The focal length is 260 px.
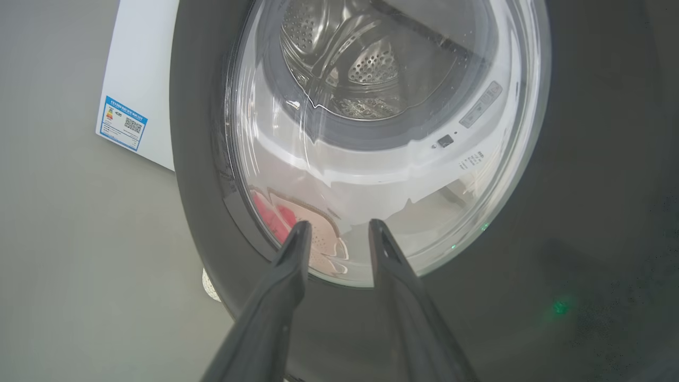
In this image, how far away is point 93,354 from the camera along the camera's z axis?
373 mm

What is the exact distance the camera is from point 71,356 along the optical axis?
1.166 feet

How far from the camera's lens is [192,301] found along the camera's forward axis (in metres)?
0.505

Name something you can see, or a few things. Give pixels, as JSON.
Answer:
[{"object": "blue sticker", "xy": [122, 122]}]

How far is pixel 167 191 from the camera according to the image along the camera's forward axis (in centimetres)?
56.1
